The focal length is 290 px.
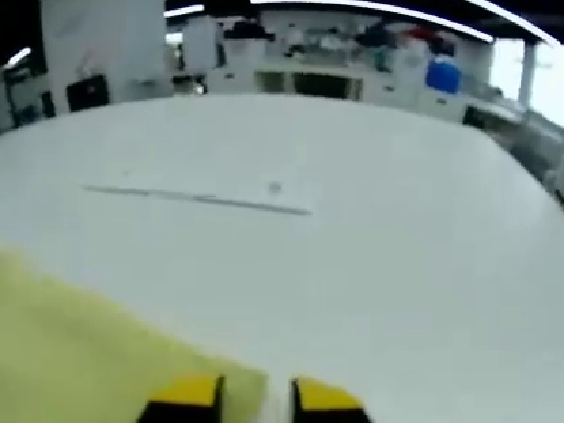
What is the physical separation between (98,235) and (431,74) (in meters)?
2.495

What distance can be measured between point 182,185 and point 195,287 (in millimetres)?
155

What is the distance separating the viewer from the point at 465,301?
0.554 ft

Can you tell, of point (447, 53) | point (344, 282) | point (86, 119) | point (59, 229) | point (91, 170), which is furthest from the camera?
point (447, 53)

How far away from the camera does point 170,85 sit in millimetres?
2812

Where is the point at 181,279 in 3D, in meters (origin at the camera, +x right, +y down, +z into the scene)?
(-0.068, 0.046, 0.182)

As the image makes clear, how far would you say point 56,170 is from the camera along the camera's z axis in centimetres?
37.4

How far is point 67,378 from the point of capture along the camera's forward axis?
10.3cm

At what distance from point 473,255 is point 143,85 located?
3.079 meters

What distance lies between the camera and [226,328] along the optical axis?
151 millimetres

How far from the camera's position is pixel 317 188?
297 millimetres

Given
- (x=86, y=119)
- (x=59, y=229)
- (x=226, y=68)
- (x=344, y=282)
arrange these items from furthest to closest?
(x=226, y=68) → (x=86, y=119) → (x=59, y=229) → (x=344, y=282)

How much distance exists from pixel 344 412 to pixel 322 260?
5.21 inches

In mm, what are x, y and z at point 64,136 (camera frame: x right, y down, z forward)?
(-576, -226, 590)

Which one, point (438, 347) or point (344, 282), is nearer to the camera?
point (438, 347)

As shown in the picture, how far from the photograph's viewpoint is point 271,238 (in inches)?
8.79

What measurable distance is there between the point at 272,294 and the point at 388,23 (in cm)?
694.6

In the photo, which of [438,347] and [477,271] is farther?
[477,271]

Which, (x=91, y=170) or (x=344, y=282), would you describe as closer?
(x=344, y=282)

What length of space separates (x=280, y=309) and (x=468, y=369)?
12.5 cm

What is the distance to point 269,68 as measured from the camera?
6.864 ft

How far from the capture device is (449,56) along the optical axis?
12.613 ft

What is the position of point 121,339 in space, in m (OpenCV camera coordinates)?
(-0.091, 0.072, 0.132)
